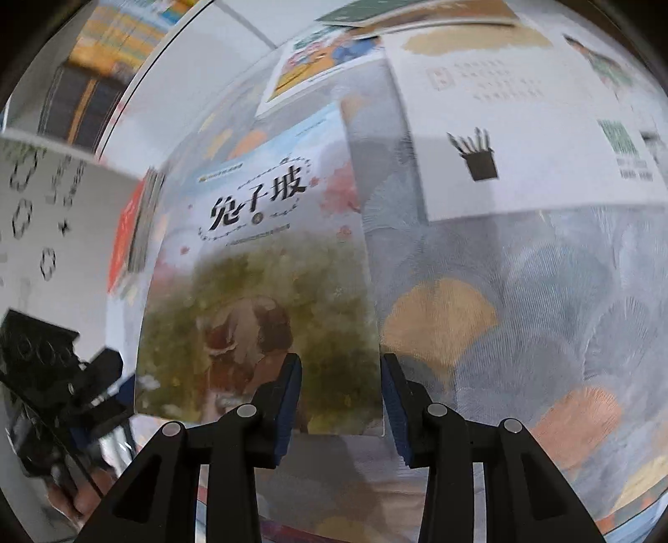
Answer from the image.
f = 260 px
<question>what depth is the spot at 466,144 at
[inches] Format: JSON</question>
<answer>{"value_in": 4.2}</answer>
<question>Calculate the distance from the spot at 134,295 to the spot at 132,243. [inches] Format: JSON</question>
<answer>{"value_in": 3.4}</answer>
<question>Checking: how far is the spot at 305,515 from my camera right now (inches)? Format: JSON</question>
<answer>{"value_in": 5.0}</answer>
